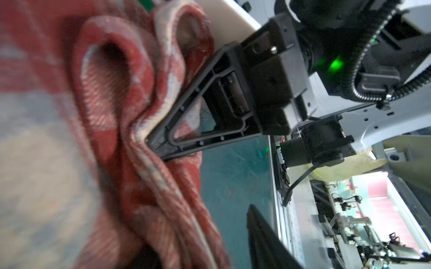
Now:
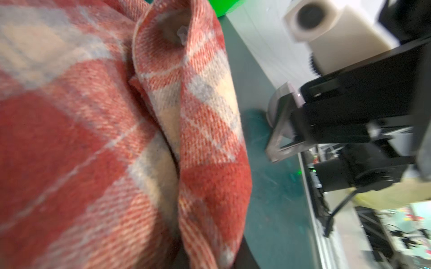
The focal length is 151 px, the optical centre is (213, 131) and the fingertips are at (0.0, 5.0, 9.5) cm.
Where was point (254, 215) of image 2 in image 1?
[218, 189]
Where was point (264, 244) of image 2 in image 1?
[225, 215]
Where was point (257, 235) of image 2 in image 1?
[219, 207]
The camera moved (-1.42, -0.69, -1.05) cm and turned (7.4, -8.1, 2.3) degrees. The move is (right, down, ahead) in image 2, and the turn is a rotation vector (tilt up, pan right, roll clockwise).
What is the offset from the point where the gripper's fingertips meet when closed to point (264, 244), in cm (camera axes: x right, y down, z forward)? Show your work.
In image 1: (225, 215)
Lens distortion: small
Without the rotation = (225, 215) rotated by (-7.4, 8.1, -2.3) degrees = (253, 244)
Parallax in x = 253 - 264 = -11 px
Pixels from centre = 253 - 213 = 40 px
Depth = (focal length · move right - pixels from centre · move ahead) / parallax = (151 · (-1.42) - 40 · (-1.05)) / (-11) = (-214.42 - (-42)) / (-11) = -172.42 / (-11) = 15.7 cm
Right of the camera ≈ 5.2 cm
Down from the camera ≈ 11.1 cm
Offset = (right, down, depth) - fingertips = (5.2, 11.1, 15.7) - (0.0, 5.0, 9.5) = (5.2, 6.1, 6.2) cm
If I closed now, would that point be between the fingertips? no
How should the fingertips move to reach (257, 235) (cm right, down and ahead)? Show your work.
In image 1: (219, 207)
Lens distortion: small, but non-square pixels can throw off triangulation
Estimated depth ≈ 14.8 cm
Right of the camera ≈ 4.3 cm
Down from the camera ≈ 9.6 cm
Offset = (right, down, depth) - fingertips = (4.3, 9.6, 14.8) - (0.0, 5.0, 9.5) = (4.3, 4.6, 5.3) cm
If I closed now, would that point be between the fingertips? no
